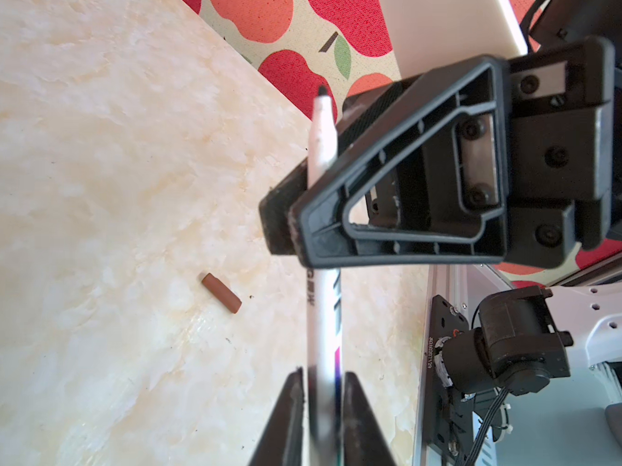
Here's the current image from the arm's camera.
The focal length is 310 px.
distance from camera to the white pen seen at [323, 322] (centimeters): 8.8
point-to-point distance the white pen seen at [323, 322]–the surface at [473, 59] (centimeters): 8.9
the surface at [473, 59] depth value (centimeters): 9.3
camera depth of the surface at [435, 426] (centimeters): 35.1
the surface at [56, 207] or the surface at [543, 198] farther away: surface at [56, 207]
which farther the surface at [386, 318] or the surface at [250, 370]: surface at [386, 318]
